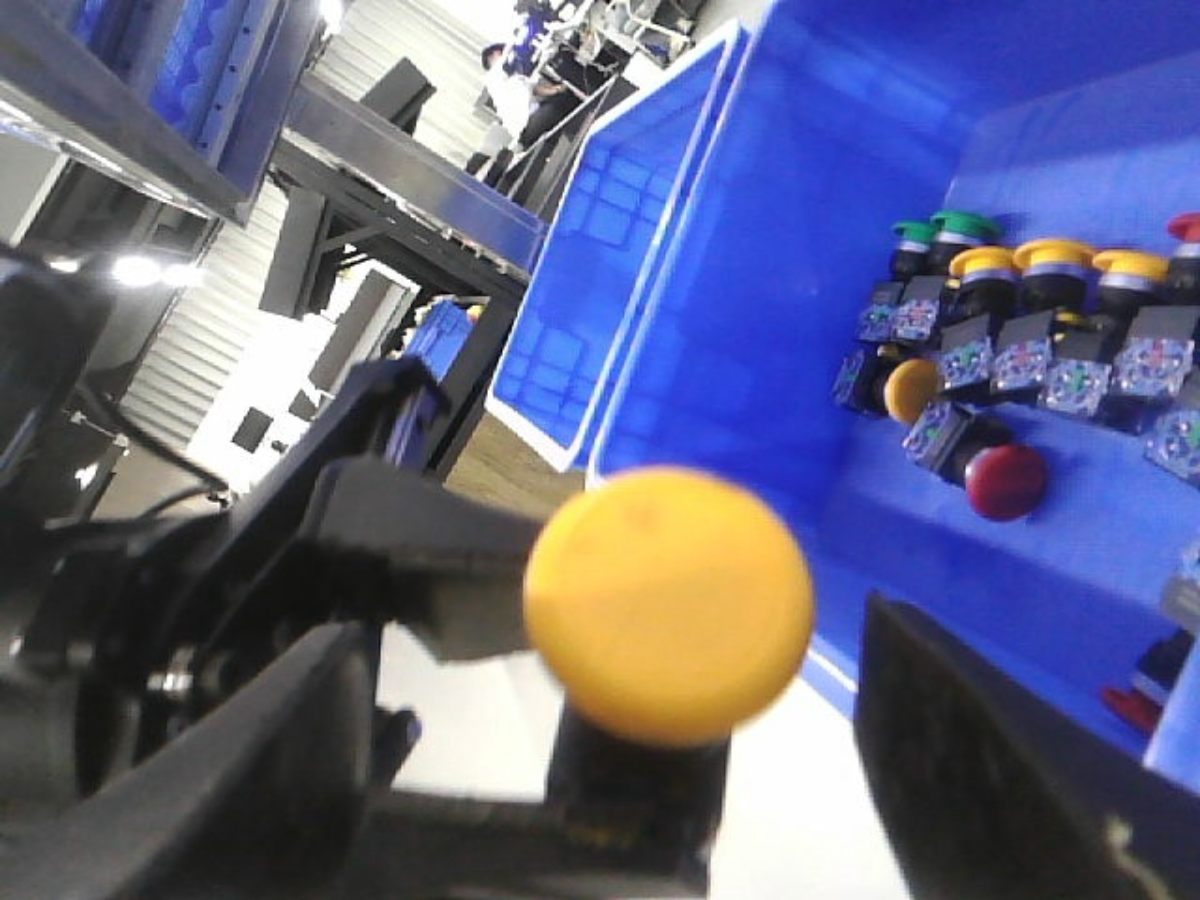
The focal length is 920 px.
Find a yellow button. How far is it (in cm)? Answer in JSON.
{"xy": [668, 585], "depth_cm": 11.8}
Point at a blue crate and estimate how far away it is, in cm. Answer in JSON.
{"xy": [640, 160], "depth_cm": 93.9}
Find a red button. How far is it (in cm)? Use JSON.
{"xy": [1005, 477], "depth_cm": 42.9}
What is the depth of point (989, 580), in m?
0.440
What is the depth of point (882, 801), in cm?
11.0
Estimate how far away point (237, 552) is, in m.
0.160
